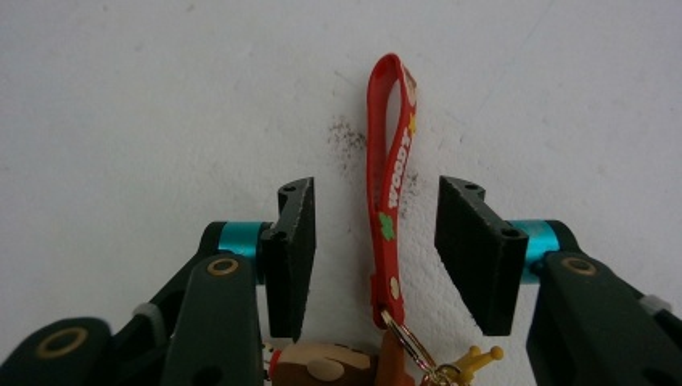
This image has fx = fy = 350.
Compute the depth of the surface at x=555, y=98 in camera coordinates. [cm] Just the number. 15.6
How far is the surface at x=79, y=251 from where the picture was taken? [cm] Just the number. 14.3
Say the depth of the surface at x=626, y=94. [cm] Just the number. 15.6
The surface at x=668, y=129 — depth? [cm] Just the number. 15.0
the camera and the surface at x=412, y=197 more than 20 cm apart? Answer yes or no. no
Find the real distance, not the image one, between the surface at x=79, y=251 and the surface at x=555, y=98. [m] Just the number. 0.215
